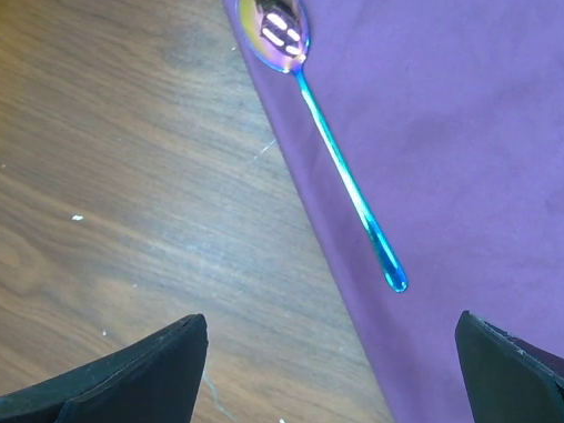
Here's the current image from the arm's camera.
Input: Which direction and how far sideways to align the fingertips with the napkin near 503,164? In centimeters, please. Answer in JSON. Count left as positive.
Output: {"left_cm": -10.3}
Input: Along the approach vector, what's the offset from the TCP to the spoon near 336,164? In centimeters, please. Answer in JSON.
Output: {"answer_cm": 15.0}
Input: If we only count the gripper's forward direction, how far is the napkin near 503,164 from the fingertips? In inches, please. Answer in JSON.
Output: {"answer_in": 5.4}
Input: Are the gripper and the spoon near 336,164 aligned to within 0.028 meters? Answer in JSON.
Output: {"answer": false}
